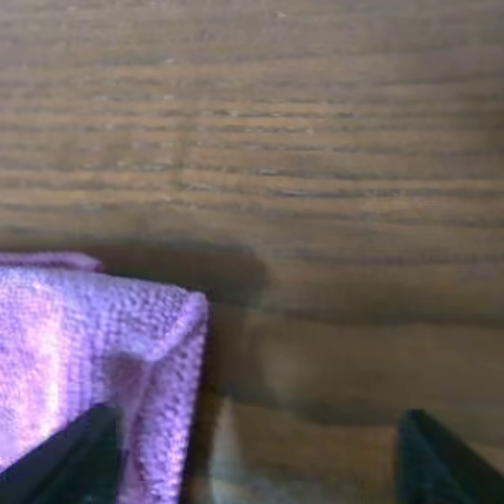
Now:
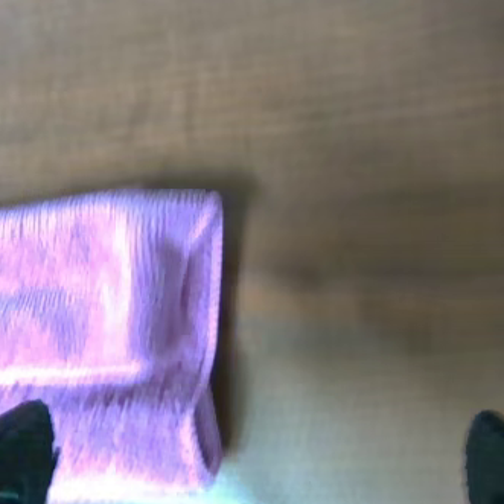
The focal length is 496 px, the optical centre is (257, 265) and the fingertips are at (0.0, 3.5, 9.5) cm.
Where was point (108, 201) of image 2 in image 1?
[47, 277]
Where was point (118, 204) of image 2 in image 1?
[59, 285]
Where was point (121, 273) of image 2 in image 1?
[47, 384]
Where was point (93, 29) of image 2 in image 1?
[73, 41]
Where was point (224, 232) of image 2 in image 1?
[206, 345]
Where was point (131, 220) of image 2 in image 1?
[75, 311]
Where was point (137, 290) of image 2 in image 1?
[65, 414]
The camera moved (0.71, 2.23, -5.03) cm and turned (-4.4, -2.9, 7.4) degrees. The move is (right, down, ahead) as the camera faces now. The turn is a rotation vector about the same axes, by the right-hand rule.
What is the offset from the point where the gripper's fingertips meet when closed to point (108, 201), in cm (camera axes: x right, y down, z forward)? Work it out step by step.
Same point in image 1: (47, 277)
Lens distortion: small
With the camera's turn undone = (47, 277) rotated by (4.4, 2.9, -7.4) degrees = (77, 264)
Shift in y = 264 - 201 = 63 px
Pixels from centre = 264 - 265 = -1 px
Depth = (focal length * move down - pixels from centre * move ahead) / shift = (496 * 2.23 - (-1) * (-5.03)) / 63 = (1106.08 - 5.03) / 63 = 1101.05 / 63 = 17.5 cm
Right of the camera = (x - centre x) * depth / focal length = (108 - 257) * 17.5 / 496 = -5.3 cm
Down from the camera = (y - centre y) * depth / focal length = (201 - 265) * 17.5 / 496 = -2.3 cm
Offset = (right, down, depth) - fingertips = (-5.3, -2.3, 17.5) - (0.0, 3.5, 9.5) = (-5.3, -5.8, 8.0) cm
Would closing now pinch that exact spot? no
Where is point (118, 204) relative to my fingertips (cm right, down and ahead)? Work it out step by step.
Same point in image 1: (59, 285)
Lens distortion: small
With the camera's turn undone = (59, 285) rotated by (4.4, 2.9, -7.4) degrees = (90, 270)
Shift in y = 270 - 204 = 66 px
Pixels from centre = 270 - 265 = 5 px
Depth = (focal length * move down - pixels from centre * move ahead) / shift = (496 * 2.23 - 5 * (-5.03)) / 66 = (1106.08 - (-25.15)) / 66 = 1131.23 / 66 = 17.1 cm
Right of the camera = (x - centre x) * depth / focal length = (118 - 257) * 17.1 / 496 = -4.8 cm
Down from the camera = (y - centre y) * depth / focal length = (204 - 265) * 17.1 / 496 = -2.1 cm
Offset = (right, down, depth) - fingertips = (-4.8, -2.1, 17.1) - (0.0, 3.5, 9.5) = (-4.8, -5.6, 7.6) cm
Would closing now pinch that exact spot? no
